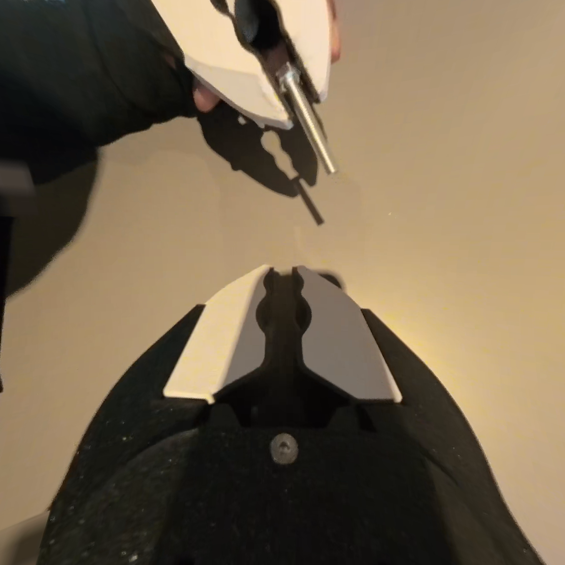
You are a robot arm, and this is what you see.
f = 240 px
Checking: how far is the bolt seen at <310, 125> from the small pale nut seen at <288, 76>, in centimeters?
Around 1.9 cm.
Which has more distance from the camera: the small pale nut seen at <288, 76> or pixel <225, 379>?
It's the small pale nut seen at <288, 76>.
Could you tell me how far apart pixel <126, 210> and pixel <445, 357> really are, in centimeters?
27.3 cm or so.
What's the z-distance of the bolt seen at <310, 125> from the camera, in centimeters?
Looks like 9.6 cm.
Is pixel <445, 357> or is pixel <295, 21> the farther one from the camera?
Pixel <445, 357>, by depth.
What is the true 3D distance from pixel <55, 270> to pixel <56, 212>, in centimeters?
Approximately 6.5 cm.
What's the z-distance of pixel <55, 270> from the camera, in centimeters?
Close to 21.8 cm.
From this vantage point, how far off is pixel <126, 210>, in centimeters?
Maybe 21.8 cm.
